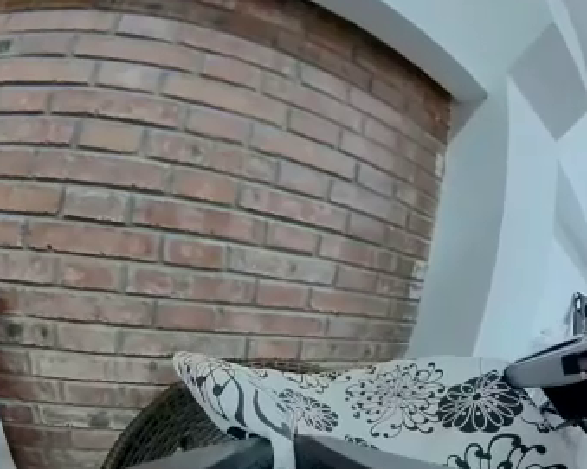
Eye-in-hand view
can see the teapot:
NO.
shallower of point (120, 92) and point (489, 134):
point (120, 92)
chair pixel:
(151, 438)
